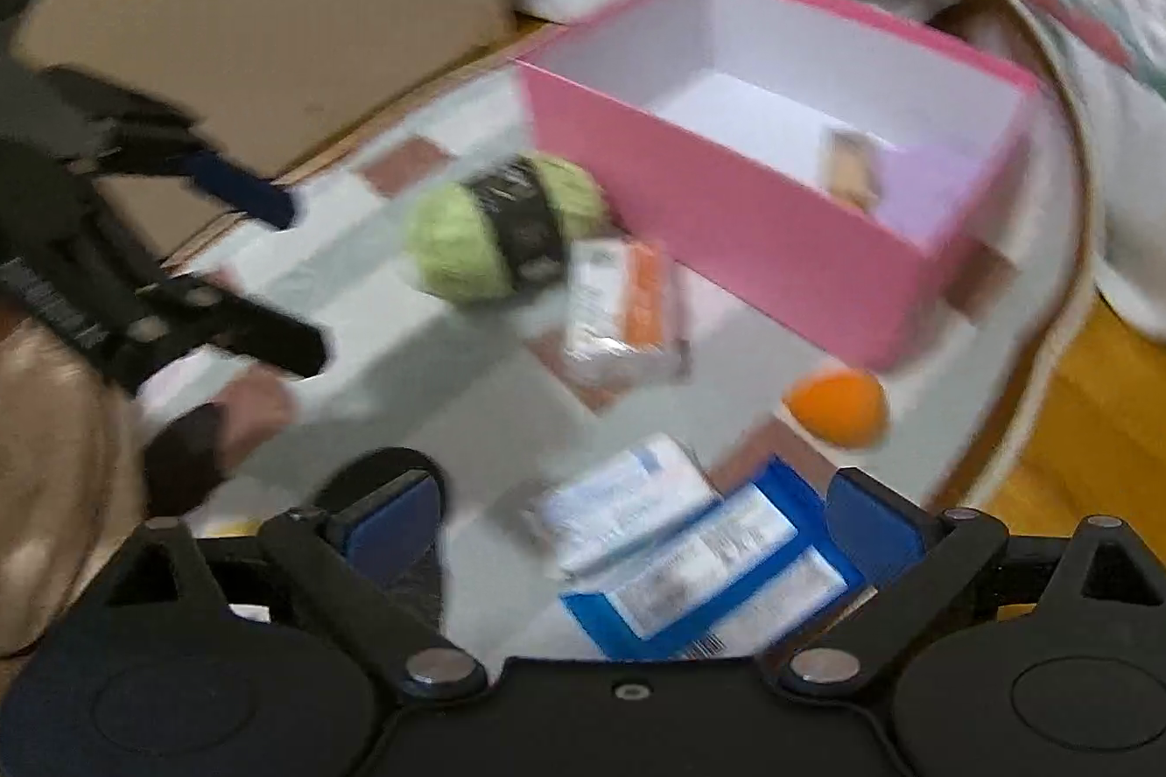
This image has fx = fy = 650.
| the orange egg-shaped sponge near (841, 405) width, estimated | 4 cm |
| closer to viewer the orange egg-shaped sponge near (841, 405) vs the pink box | the orange egg-shaped sponge |
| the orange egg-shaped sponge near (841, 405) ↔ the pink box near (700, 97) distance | 32 cm |
